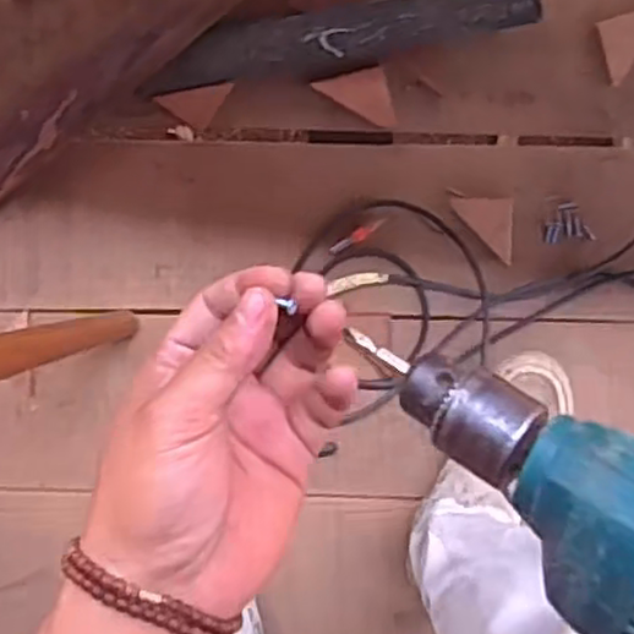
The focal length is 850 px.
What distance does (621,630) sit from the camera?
0.883 feet

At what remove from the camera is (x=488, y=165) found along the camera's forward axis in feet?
2.831

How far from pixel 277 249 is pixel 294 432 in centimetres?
56.0

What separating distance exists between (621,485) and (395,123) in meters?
0.645

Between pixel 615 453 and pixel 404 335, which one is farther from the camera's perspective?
pixel 404 335

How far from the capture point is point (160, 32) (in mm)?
820

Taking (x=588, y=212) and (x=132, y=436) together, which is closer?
(x=132, y=436)

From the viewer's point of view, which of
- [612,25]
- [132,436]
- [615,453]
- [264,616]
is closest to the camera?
[615,453]

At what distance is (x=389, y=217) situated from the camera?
2.901 feet

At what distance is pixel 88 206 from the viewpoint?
0.896 metres

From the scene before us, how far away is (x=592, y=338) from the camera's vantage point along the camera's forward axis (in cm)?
90.4

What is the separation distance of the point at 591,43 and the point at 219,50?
0.379 m

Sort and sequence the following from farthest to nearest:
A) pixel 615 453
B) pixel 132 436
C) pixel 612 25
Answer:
1. pixel 612 25
2. pixel 132 436
3. pixel 615 453

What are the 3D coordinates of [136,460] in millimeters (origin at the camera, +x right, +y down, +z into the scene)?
(-65, 50, 313)

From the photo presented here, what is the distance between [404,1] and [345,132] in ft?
0.477

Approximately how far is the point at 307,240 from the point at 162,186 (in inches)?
6.53

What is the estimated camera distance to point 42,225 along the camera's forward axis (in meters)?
0.903

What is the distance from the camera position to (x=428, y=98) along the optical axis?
850 mm

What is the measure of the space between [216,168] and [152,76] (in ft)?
0.380

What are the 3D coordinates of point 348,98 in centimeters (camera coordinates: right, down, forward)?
(3.2, -22.5, 84.5)

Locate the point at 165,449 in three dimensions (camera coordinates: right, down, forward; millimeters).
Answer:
(-54, 46, 310)

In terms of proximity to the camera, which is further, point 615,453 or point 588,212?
point 588,212

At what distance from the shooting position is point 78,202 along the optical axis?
2.927 feet
